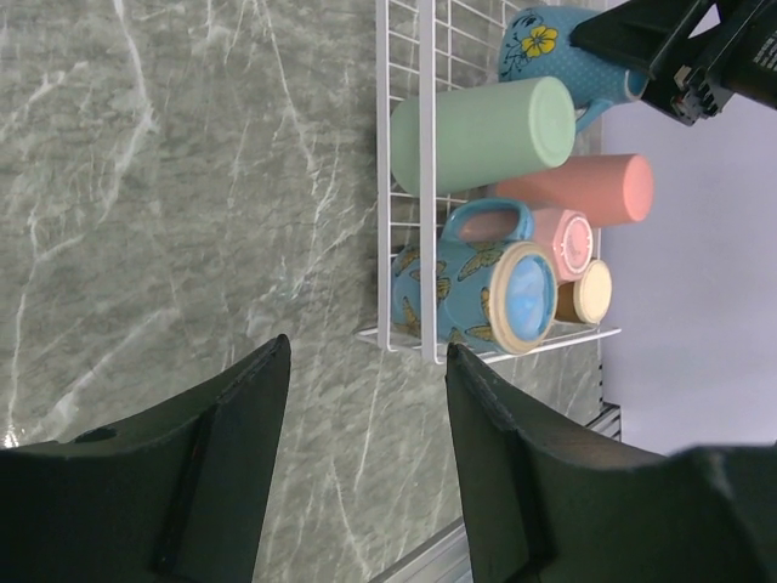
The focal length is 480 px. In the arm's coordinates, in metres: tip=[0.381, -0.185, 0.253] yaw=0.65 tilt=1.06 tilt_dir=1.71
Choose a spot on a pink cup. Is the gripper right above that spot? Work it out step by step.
Pink cup: pixel (605, 187)
Where the gripper would land: (153, 313)
Offset right in the image ≈ 0.321 m
Offset up in the image ≈ 0.109 m
Image right, in the arm's axes = (cos(yaw), sin(yaw)) = (cos(0.65), sin(0.65)) = (0.796, 0.605)
Image up, in the arm's axes = (-sin(yaw), cos(yaw)) = (-0.605, 0.796)
Move = offset right × image right + offset up × image up = 0.321 × (0.796, 0.605) + 0.109 × (-0.605, 0.796) = (0.190, 0.281) m
New position = tip + move = (0.381, -0.185) + (0.190, 0.281) = (0.571, 0.096) m
Distance to move = √(0.190² + 0.281²) = 0.339 m
Lined up (within 0.02 m)? 0.339 ≥ 0.02, so no
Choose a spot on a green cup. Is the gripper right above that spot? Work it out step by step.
Green cup: pixel (505, 130)
Where the gripper would land: (153, 313)
Offset right in the image ≈ 0.178 m
Offset up in the image ≈ 0.127 m
Image right, in the arm's axes = (cos(yaw), sin(yaw)) = (cos(0.65), sin(0.65)) = (0.796, 0.605)
Image up, in the arm's axes = (-sin(yaw), cos(yaw)) = (-0.605, 0.796)
Move = offset right × image right + offset up × image up = 0.178 × (0.796, 0.605) + 0.127 × (-0.605, 0.796) = (0.065, 0.209) m
New position = tip + move = (0.381, -0.185) + (0.065, 0.209) = (0.446, 0.024) m
Distance to move = √(0.065² + 0.209²) = 0.219 m
Lined up (within 0.02 m)? 0.219 ≥ 0.02, so no
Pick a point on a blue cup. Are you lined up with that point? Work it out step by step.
Blue cup: pixel (538, 49)
Where the gripper would land: (153, 313)
Offset right in the image ≈ 0.251 m
Offset up in the image ≈ 0.214 m
Image right, in the arm's axes = (cos(yaw), sin(yaw)) = (cos(0.65), sin(0.65)) = (0.796, 0.605)
Image up, in the arm's axes = (-sin(yaw), cos(yaw)) = (-0.605, 0.796)
Move = offset right × image right + offset up × image up = 0.251 × (0.796, 0.605) + 0.214 × (-0.605, 0.796) = (0.070, 0.322) m
New position = tip + move = (0.381, -0.185) + (0.070, 0.322) = (0.451, 0.137) m
Distance to move = √(0.070² + 0.322²) = 0.330 m
Lined up (within 0.02 m)? 0.330 ≥ 0.02, so no
